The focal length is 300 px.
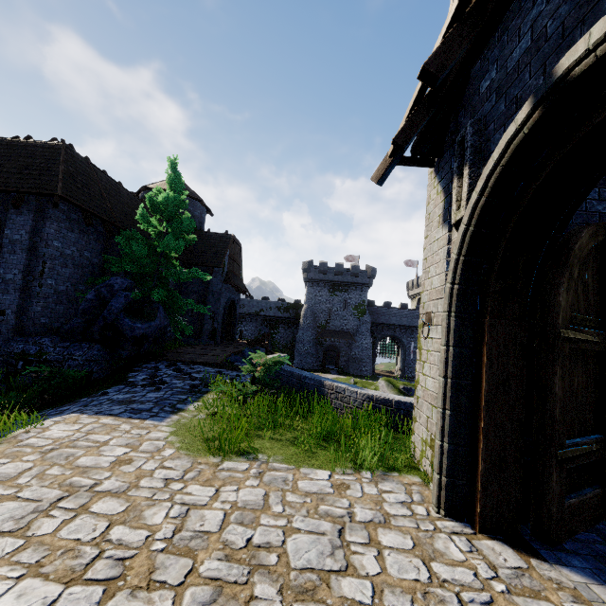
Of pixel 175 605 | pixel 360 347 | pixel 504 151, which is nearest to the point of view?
pixel 175 605

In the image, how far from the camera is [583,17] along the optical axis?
2275 mm

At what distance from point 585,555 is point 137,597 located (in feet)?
12.8

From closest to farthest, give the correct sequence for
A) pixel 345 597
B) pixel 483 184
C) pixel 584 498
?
pixel 345 597 → pixel 483 184 → pixel 584 498

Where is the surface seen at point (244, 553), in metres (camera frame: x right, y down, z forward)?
(-0.49, 2.09, 2.53)

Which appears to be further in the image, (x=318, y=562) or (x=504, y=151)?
(x=504, y=151)

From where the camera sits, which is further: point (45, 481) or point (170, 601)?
point (45, 481)

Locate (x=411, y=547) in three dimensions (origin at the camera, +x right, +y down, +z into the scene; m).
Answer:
(0.99, 2.24, 2.77)

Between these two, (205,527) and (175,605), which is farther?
(205,527)

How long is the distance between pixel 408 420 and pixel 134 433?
4.99 m

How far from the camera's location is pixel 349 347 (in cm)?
4791

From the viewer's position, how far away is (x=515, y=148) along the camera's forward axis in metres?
2.64

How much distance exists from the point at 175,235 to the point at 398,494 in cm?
1380

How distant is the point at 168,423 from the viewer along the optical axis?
5.39 metres

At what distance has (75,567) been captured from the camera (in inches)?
87.9

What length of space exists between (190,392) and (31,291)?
8550 mm

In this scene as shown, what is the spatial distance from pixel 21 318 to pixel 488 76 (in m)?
15.1

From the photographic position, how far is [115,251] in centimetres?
1496

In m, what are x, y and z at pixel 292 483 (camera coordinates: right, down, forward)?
(-0.13, 2.22, 3.73)

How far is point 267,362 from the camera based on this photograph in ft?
26.3

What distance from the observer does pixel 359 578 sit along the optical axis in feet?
7.82

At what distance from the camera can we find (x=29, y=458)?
12.3 ft

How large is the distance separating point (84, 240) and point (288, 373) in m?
11.1
